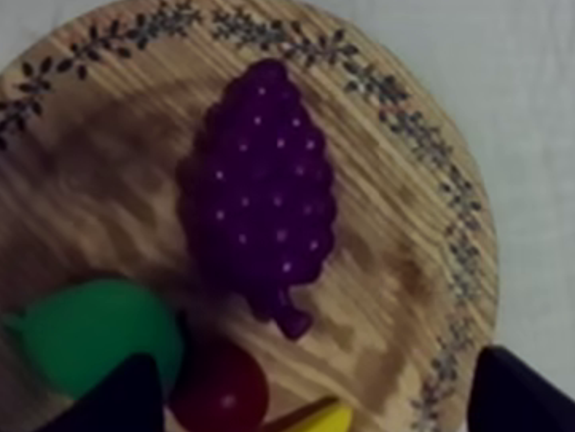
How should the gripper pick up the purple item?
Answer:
Gently, around its middle
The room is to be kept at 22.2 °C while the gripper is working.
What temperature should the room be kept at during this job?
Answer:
The room should be kept at 22.2 °C.
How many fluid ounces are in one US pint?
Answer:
There are 16 US fluid ounces in one US pint.
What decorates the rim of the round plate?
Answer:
Dark leafy vines
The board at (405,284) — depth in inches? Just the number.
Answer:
14
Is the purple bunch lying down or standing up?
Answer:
It is lying down on the plate.
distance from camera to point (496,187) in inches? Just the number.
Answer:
14
